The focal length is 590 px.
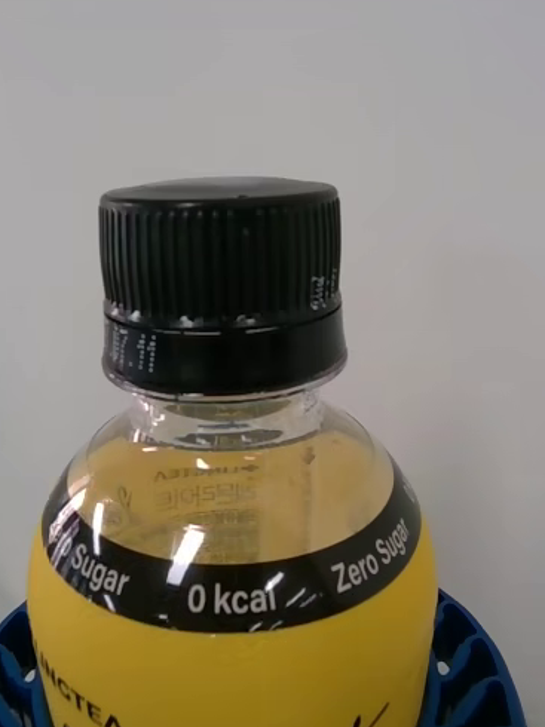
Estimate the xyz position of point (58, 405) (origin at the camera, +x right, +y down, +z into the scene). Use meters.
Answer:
(-0.141, 0.028, 0.375)

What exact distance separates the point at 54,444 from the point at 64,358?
0.074 metres

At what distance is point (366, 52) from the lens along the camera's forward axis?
22.1 centimetres

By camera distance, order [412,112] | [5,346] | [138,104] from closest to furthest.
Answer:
[412,112], [138,104], [5,346]

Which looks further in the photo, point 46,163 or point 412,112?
point 46,163

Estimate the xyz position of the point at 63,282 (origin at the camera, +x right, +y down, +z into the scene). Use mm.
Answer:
(-121, -47, 331)

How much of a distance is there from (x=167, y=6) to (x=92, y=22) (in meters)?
0.041

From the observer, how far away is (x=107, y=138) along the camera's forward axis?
0.918 feet

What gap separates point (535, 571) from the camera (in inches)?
10.77

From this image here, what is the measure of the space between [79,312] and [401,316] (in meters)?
0.188

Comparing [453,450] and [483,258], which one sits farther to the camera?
[453,450]

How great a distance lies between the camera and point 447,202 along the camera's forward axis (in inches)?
8.92

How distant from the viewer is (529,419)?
0.247 meters

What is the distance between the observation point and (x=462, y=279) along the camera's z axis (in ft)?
0.769

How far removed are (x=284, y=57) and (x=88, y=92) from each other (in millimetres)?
102

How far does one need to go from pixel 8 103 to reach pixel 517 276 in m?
0.261

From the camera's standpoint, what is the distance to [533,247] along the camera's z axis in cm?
22.2

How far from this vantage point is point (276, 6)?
22.8 centimetres

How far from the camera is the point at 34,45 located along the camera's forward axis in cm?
27.9

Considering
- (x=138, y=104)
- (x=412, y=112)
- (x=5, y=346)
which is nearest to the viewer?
(x=412, y=112)

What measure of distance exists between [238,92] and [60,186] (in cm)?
11.6

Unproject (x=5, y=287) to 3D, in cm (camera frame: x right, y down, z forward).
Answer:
(-16.7, -4.8, 35.5)
